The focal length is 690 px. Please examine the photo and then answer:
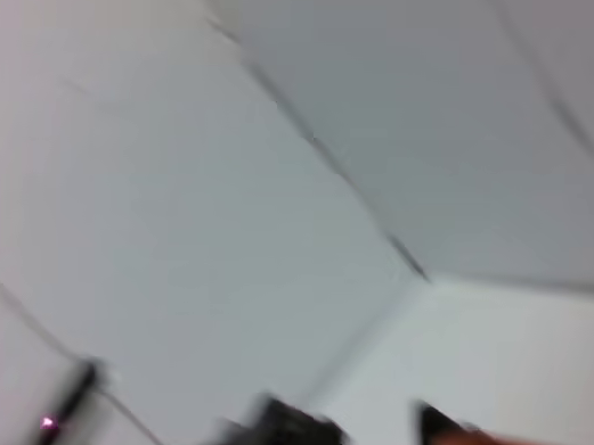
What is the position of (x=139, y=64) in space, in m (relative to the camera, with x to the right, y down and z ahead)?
(-0.187, -0.188, 0.835)

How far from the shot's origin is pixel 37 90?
78.6 centimetres

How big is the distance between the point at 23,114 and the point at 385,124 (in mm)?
399

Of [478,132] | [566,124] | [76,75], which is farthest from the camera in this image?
[76,75]

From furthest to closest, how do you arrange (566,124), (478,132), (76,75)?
(76,75) → (478,132) → (566,124)

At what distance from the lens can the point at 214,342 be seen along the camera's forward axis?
0.878 metres

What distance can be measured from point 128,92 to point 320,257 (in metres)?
0.326

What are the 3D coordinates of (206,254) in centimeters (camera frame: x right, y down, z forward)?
(-11.4, 4.0, 87.5)

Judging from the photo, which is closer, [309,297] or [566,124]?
[566,124]

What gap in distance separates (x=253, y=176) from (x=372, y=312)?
10.15 inches

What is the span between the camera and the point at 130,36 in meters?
0.829

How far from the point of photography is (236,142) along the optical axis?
890 mm

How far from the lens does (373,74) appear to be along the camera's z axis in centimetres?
69.7

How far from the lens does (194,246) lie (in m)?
0.868

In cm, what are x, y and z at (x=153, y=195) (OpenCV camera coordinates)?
(-17.4, -3.3, 84.6)

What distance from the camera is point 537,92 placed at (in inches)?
21.24

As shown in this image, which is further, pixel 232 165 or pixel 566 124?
pixel 232 165

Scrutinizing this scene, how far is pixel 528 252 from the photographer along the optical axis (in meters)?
0.720

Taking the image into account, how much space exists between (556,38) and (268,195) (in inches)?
19.25

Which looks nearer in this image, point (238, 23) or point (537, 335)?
point (537, 335)

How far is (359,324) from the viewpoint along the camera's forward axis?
96.2 centimetres

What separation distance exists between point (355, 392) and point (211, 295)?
21.6cm

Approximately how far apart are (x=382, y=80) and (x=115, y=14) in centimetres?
33.8
